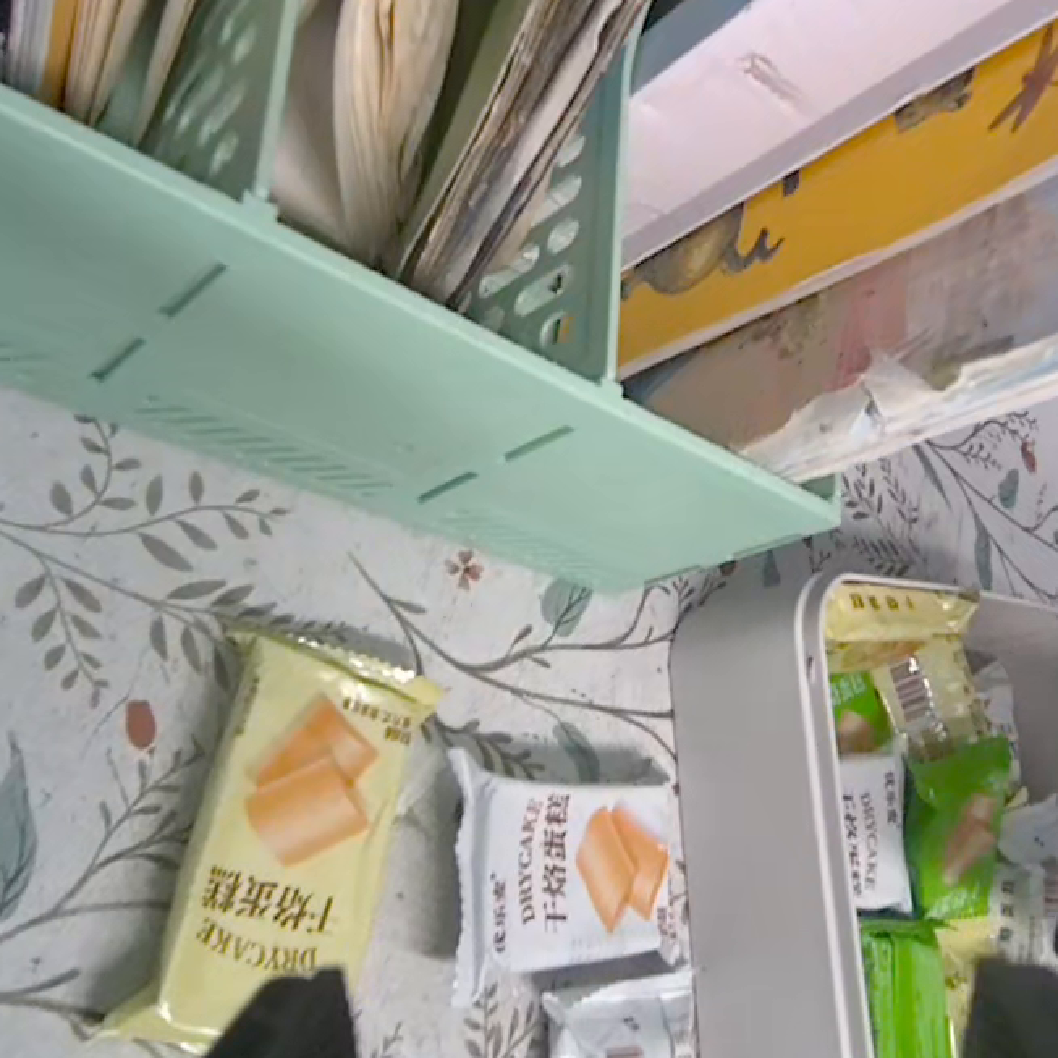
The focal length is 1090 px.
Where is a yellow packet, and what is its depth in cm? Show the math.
Position in the image: (285, 856)
Edges: (192, 829), (377, 892)
Size in the image = sqrt((377 - 192)^2 + (892 - 829)^2) = 195 px
True size: about 4.3 cm
Distance from the camera = focal length * true size / size in the image = 1090 * 4.3 / 195 = 24.0 cm
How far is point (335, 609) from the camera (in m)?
0.270
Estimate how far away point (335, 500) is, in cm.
27.8
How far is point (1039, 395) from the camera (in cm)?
22.8
